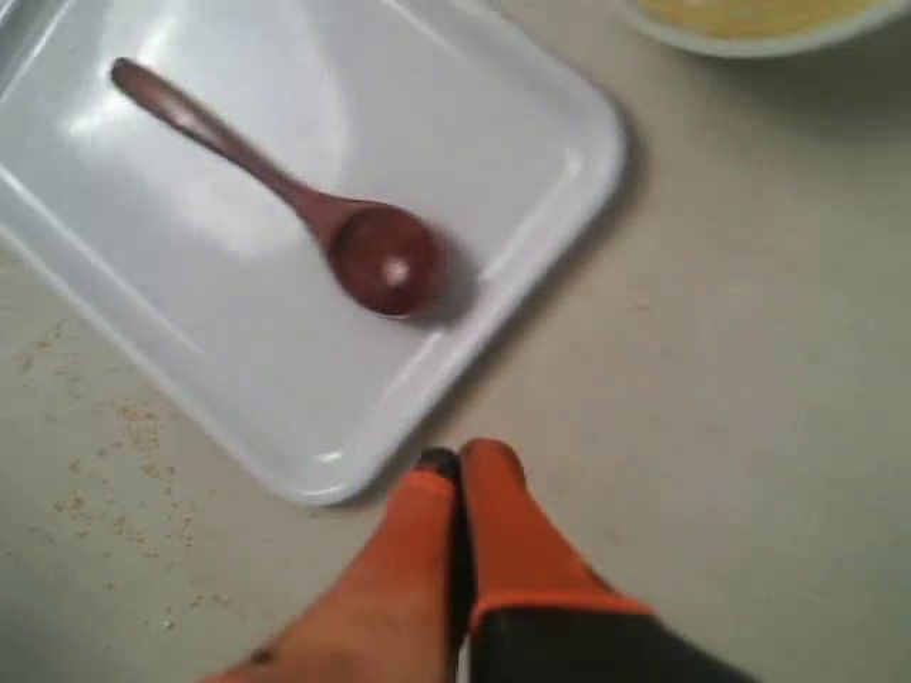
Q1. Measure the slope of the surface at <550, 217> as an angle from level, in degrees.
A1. 25

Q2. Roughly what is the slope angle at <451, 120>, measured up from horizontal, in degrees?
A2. 1

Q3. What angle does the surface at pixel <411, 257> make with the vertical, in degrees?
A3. 71

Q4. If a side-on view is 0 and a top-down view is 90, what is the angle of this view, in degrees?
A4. 77

